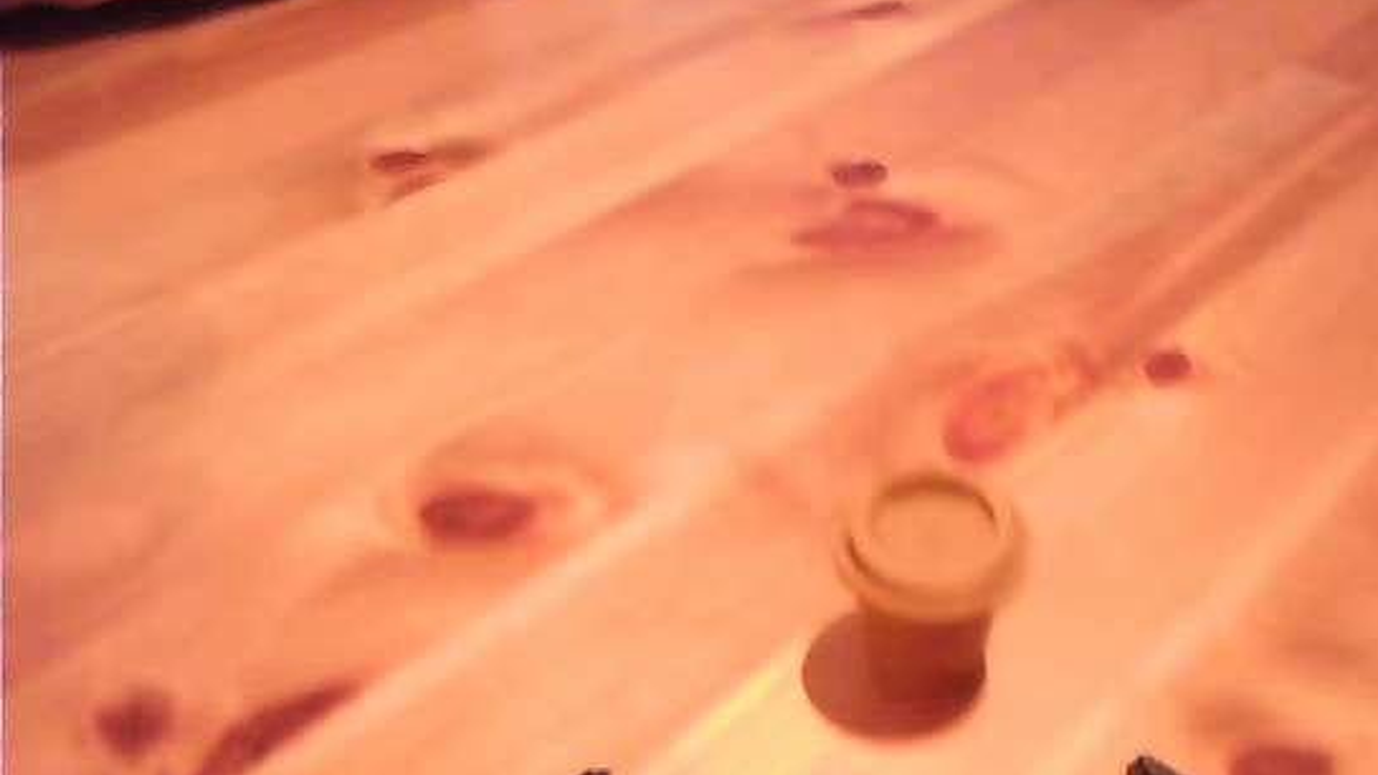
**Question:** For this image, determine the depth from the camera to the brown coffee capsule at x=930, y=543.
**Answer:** 6.9 inches

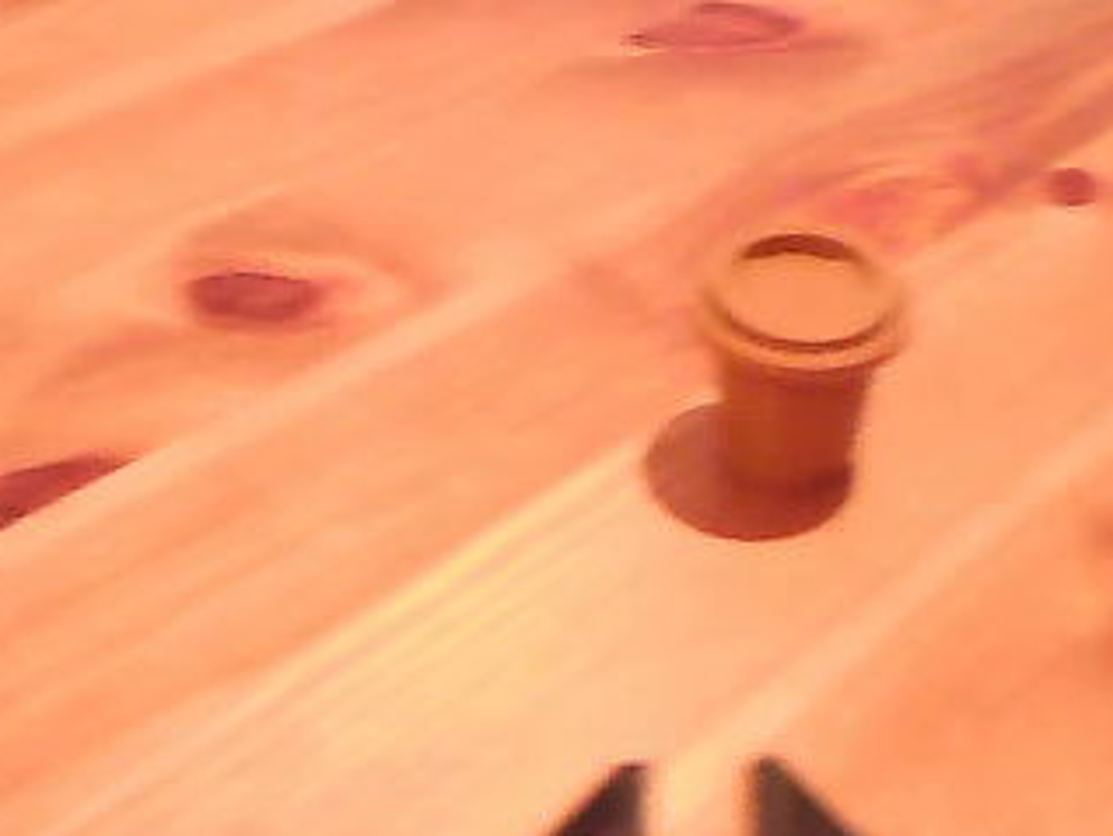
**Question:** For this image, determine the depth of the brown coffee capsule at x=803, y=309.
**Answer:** 8.3 inches

